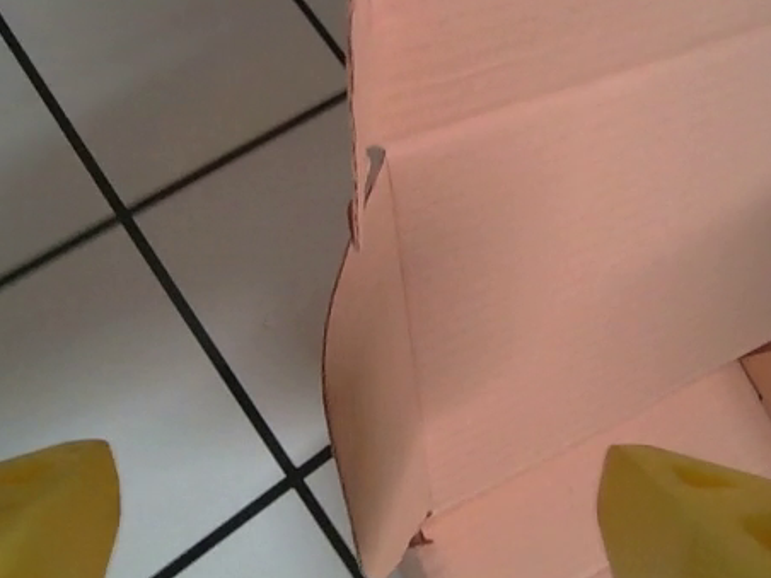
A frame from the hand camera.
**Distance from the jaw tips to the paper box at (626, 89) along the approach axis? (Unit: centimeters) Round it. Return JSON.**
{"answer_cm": 7}

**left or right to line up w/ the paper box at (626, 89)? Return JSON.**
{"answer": "right"}

